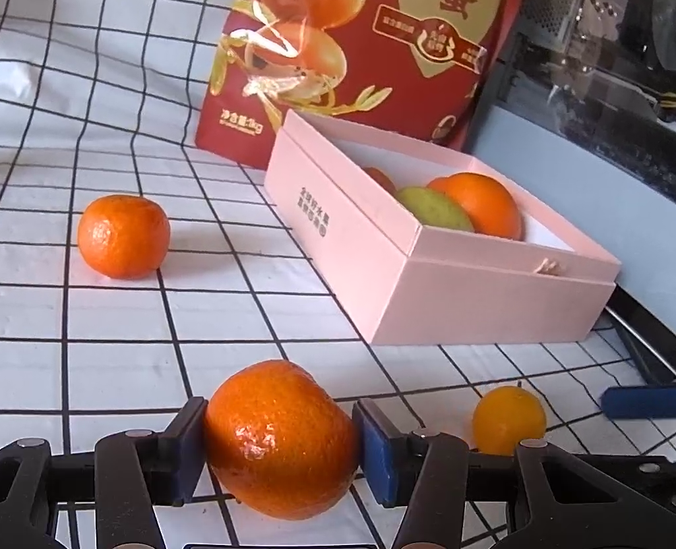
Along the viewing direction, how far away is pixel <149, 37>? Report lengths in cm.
Around 40.0 cm
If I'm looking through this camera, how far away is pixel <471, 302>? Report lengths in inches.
Around 10.1 in
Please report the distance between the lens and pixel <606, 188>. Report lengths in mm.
Around 367 mm
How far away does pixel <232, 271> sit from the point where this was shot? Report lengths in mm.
Around 261 mm
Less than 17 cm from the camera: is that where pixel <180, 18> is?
No
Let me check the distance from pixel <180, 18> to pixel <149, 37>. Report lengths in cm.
Around 3.4 cm
